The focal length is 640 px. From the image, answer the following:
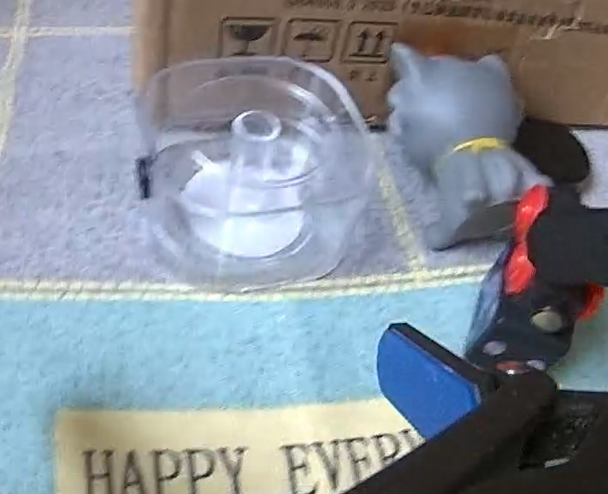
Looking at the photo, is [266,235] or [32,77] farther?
[32,77]

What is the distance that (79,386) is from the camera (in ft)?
0.568

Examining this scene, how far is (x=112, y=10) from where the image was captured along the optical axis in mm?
294

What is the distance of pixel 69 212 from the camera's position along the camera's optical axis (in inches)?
8.31

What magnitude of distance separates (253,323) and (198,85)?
0.092 m

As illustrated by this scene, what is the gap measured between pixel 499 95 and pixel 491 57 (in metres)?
0.025

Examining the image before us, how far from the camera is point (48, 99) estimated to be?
9.58 inches

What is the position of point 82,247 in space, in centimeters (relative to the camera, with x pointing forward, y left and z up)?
(20.4, 7.3, -0.1)

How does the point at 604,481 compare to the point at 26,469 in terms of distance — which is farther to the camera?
the point at 26,469

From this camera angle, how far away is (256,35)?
21.9cm

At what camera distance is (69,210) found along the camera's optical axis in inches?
8.31

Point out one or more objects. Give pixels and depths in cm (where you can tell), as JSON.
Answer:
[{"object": "clear plastic container", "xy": [252, 176]}, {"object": "car", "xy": [535, 288], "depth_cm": 17.6}]

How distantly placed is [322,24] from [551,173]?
118 millimetres

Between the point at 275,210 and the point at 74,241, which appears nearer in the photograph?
the point at 74,241

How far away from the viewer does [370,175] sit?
0.824ft

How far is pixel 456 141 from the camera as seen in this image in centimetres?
22.0

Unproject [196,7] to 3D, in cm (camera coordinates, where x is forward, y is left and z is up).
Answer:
(20.4, 3.5, 8.1)

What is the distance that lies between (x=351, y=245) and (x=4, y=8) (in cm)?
20.8
